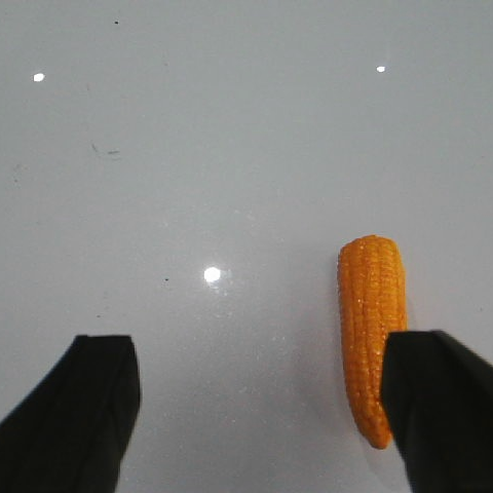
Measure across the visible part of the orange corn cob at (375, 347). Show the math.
Real size ≈ 13.5 cm
Edges: (369, 235), (381, 448)
Size in the image = √((381 - 369)² + (448 - 235)²) = 213 px
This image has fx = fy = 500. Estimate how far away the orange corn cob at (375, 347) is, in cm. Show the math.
Depth = focal length · real size / size in the image = 500 · 13.5 / 213 = 31.7 cm
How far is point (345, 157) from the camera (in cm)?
44.9
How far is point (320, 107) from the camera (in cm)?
48.9
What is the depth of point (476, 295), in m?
0.361
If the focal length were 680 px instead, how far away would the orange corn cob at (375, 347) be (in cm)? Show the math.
Depth = focal length · real size / size in the image = 680 · 13.5 / 213 = 43.1 cm
